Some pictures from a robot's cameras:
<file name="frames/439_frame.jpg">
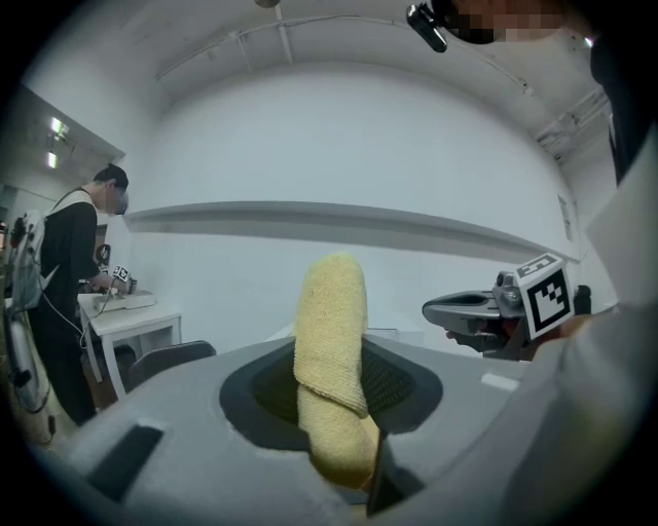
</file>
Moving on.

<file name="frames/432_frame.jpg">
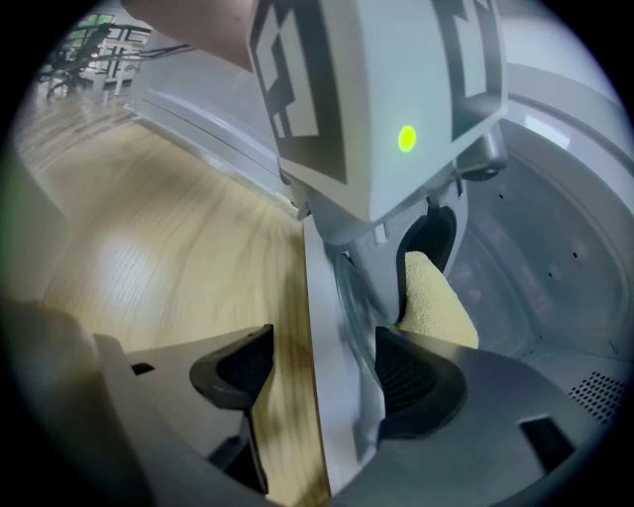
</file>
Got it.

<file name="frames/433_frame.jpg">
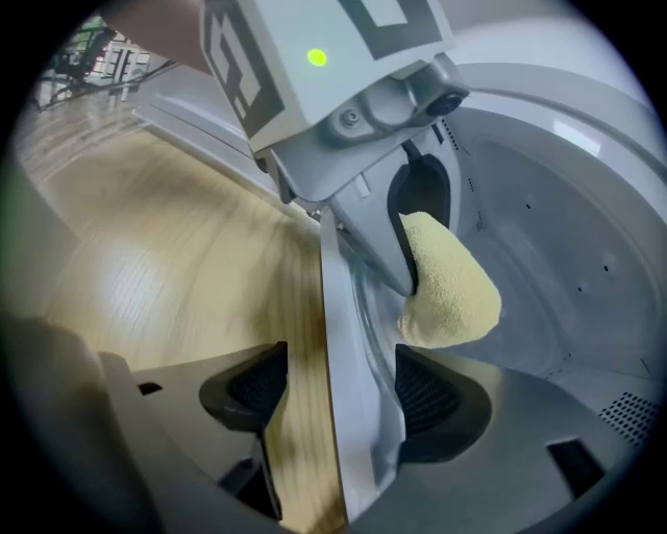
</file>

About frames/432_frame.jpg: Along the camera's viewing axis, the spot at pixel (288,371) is 9.6 cm out.
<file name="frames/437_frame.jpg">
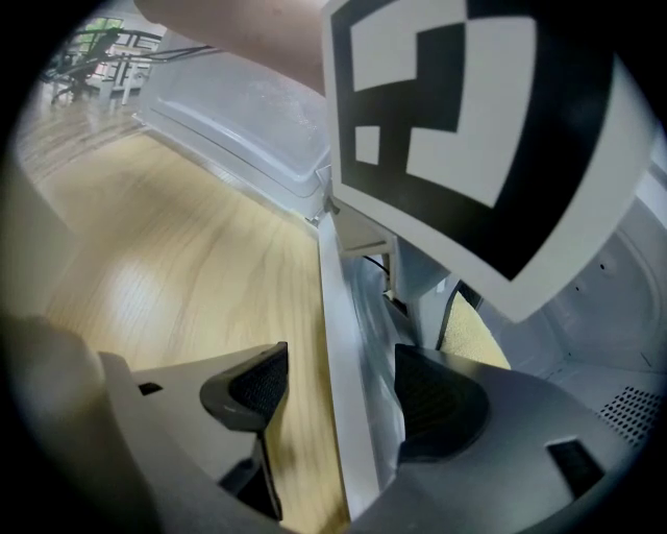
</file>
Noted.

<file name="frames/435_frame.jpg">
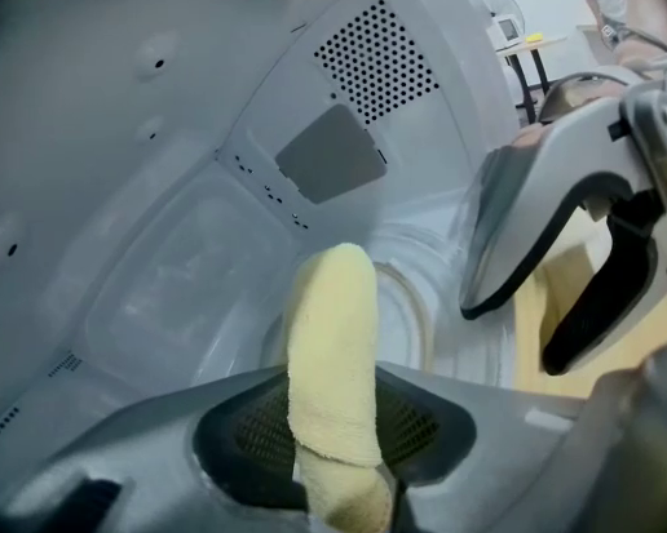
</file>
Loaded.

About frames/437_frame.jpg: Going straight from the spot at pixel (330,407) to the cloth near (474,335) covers 13.0 cm.
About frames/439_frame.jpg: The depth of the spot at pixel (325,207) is 72.8 cm.
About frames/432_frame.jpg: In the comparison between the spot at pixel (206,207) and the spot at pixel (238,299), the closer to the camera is the spot at pixel (238,299).
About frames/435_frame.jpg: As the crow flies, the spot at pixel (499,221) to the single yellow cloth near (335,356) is 8.6 cm.
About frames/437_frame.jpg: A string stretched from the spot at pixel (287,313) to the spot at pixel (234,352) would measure 5.4 cm.
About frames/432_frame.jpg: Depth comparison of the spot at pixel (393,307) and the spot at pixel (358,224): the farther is the spot at pixel (393,307).
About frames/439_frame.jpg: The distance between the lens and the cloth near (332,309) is 9.5 cm.
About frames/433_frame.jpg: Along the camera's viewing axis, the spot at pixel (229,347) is 8.5 cm out.
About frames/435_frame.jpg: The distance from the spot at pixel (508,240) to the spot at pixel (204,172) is 29.4 cm.
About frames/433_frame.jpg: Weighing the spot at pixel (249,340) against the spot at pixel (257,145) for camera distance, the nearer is the spot at pixel (257,145).
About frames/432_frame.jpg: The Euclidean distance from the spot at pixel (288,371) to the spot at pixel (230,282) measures 8.4 cm.
